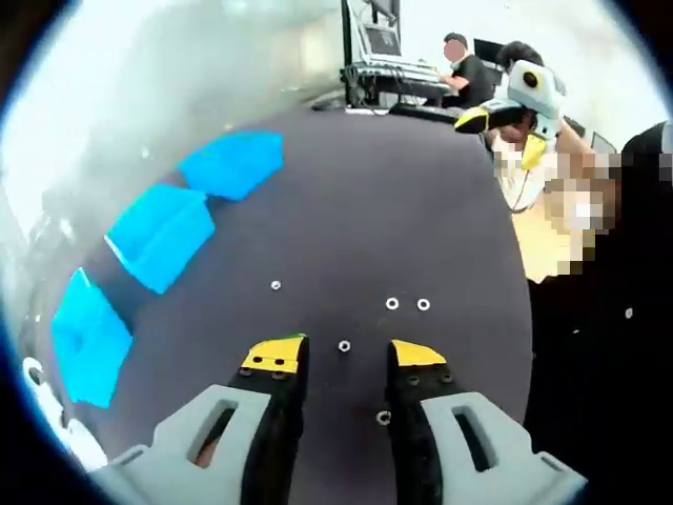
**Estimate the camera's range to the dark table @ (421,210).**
About 9.8 inches

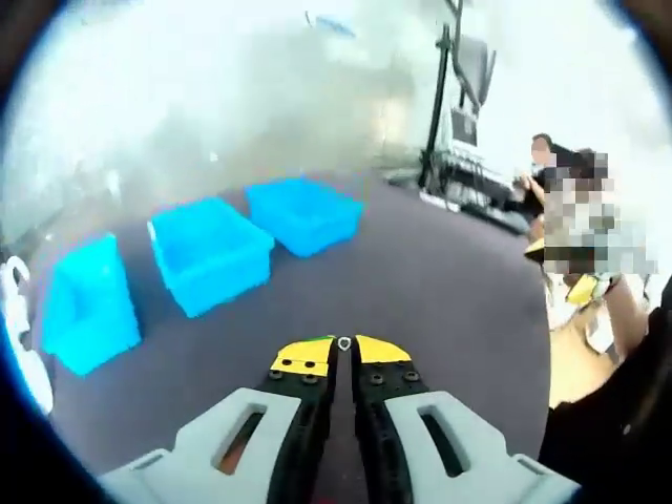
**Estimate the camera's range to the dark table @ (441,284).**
About 10.8 inches

